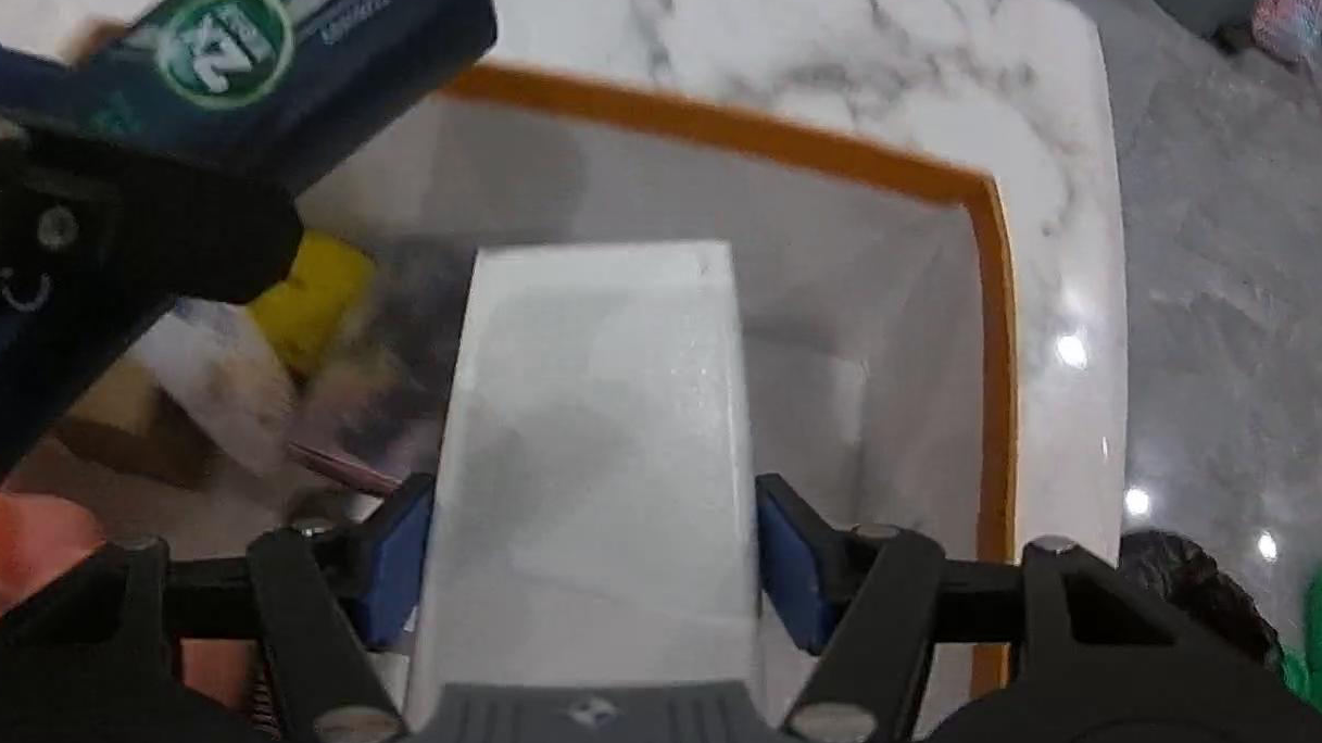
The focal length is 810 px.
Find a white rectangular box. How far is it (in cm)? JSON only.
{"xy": [599, 425], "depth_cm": 12.4}
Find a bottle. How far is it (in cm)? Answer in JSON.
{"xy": [307, 57], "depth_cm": 11.5}
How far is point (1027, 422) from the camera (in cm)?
28.8
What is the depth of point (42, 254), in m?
0.073
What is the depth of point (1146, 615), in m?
0.066
